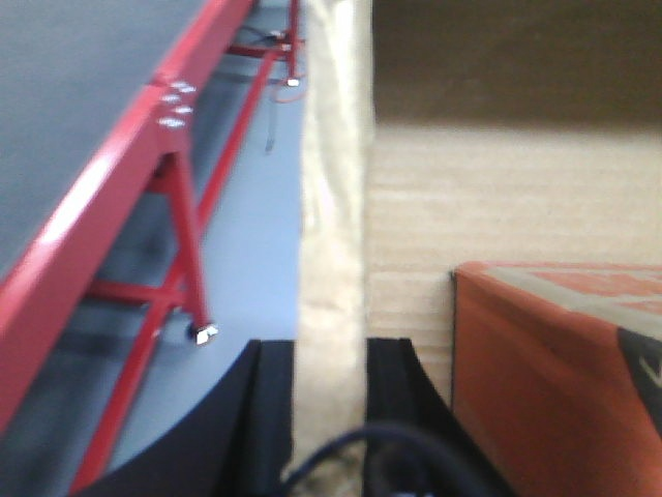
Input: Need to know the nearer one: the surface at (306, 462) or the surface at (492, 105).
Output: The surface at (306, 462)
Input: Determine whether the surface at (141, 122) or the surface at (338, 119) is closer to the camera.
Output: The surface at (338, 119)
Input: Estimate the camera's range to the surface at (458, 257). I need it in metres.
Output: 0.242 m
Input: Could you estimate how far the surface at (127, 165) is from the camera, in metres?
Output: 0.735 m
